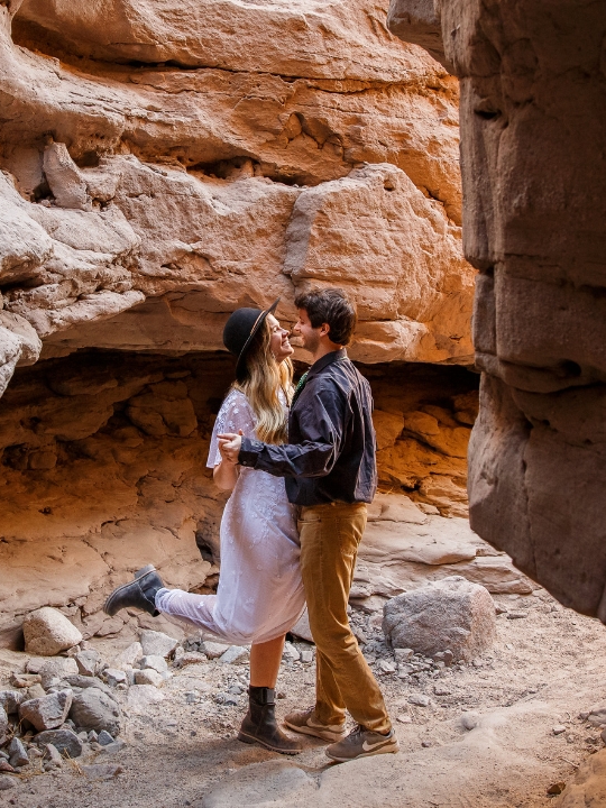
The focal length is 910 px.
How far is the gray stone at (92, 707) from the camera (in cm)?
402.7
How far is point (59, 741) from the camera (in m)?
3.861
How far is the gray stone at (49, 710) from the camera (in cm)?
395.5
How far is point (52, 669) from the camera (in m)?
4.516
